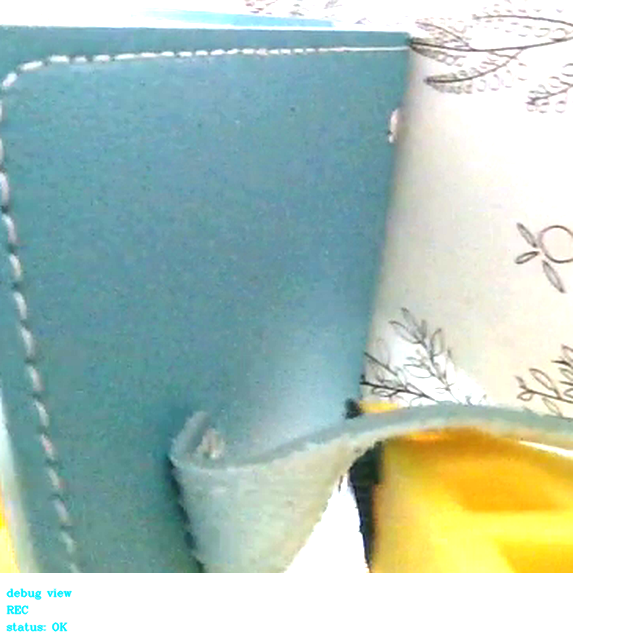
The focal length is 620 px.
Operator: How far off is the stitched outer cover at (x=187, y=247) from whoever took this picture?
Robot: 6.7 centimetres
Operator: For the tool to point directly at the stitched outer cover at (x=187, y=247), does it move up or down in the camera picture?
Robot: up
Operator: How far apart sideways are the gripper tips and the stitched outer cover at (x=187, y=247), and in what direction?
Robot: left by 0.7 centimetres
